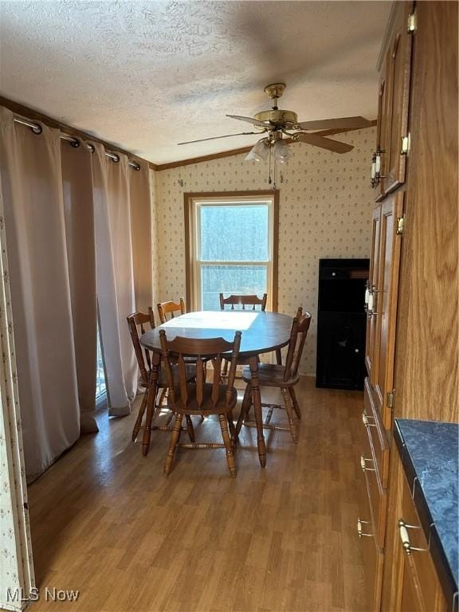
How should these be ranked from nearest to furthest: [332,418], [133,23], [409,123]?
1. [409,123]
2. [133,23]
3. [332,418]

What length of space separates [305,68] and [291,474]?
2.44m

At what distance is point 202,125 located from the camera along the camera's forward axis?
3.20 meters

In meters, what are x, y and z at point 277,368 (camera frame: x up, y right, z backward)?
(-0.49, 0.37, -3.14)

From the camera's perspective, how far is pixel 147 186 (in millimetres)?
3945

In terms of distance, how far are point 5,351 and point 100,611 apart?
1085 millimetres

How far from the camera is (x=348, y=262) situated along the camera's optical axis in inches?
154

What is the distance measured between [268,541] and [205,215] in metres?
3.35

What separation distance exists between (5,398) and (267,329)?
1913 mm

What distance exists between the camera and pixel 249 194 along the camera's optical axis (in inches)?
168

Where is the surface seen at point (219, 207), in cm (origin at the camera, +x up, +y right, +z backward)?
(108, -11, -444)

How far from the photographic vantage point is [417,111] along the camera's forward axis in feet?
3.42

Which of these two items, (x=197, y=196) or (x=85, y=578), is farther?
(x=197, y=196)

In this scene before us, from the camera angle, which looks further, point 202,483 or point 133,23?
point 202,483

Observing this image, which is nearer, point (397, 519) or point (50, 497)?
point (397, 519)

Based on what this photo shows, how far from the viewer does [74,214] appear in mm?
2900

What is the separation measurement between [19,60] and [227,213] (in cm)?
275

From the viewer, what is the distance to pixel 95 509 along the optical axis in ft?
7.20

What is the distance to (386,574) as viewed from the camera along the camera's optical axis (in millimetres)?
1281

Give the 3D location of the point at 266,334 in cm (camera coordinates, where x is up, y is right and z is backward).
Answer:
(-20, 26, -288)

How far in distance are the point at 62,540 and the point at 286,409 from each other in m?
1.61

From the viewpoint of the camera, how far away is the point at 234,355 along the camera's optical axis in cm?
233

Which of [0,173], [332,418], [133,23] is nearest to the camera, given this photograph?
[133,23]
